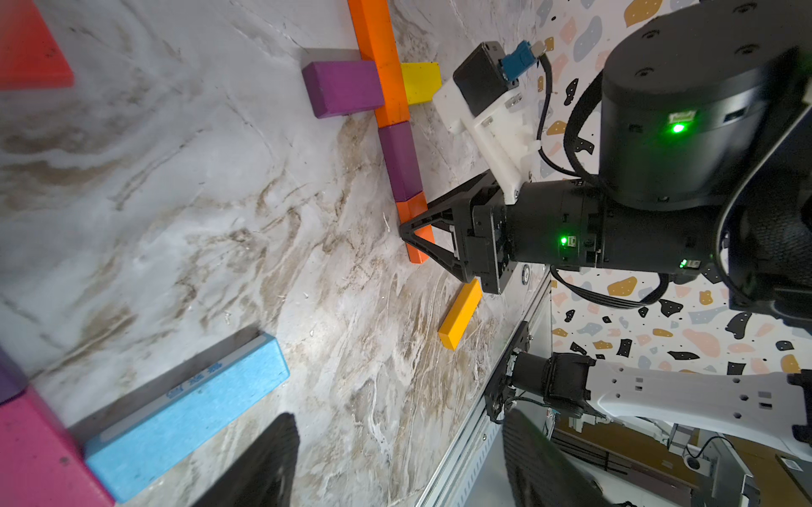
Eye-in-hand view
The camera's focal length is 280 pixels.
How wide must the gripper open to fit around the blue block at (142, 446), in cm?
I'd estimate 3.1 centimetres.
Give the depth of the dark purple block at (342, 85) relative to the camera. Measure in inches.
About 7.7 inches.
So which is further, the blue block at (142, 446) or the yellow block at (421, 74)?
That's the yellow block.
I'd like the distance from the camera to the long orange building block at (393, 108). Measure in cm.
23.6 centimetres.
